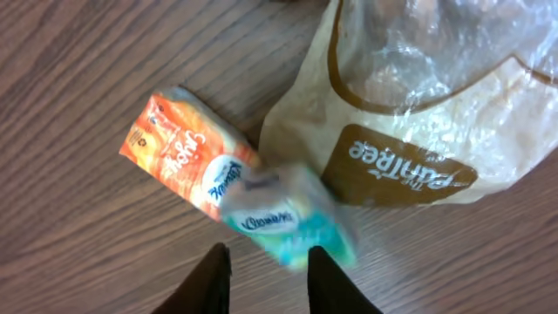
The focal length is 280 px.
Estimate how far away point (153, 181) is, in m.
0.201
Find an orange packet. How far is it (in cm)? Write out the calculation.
Location: (183, 144)
Edges: (166, 185), (215, 115)
Apparent size = √((215 - 166)² + (185 - 115)²) = 85 px
True size ≈ 5.3 cm
Distance from the camera = focal length · true size / apparent size = 280 · 5.3 / 85 = 17.5 cm
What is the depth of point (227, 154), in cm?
16.7
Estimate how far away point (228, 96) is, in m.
0.183
